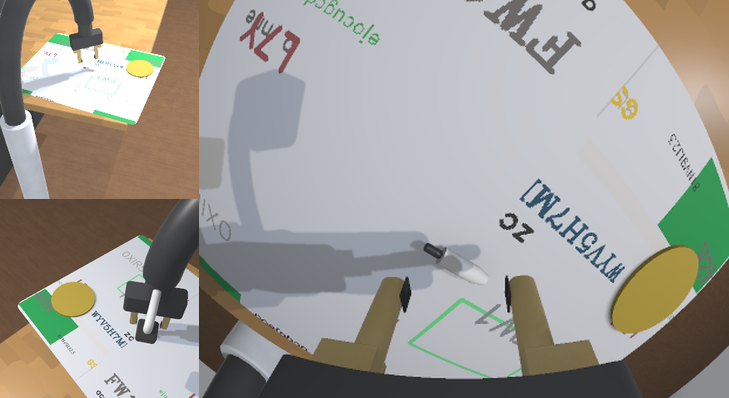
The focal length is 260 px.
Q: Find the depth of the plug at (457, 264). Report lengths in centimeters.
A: 14.7 centimeters.
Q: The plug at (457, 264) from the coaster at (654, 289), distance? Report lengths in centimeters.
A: 16.8 centimeters.
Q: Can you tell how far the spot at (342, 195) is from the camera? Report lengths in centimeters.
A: 14.2 centimeters.
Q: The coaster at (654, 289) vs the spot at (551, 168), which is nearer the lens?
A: The spot at (551, 168).
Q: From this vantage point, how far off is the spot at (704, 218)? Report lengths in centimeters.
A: 15.2 centimeters.
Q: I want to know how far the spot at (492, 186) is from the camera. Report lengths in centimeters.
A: 14.1 centimeters.
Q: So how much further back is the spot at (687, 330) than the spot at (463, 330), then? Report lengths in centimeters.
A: 138.2 centimeters.
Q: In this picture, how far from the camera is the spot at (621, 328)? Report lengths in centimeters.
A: 18.7 centimeters.
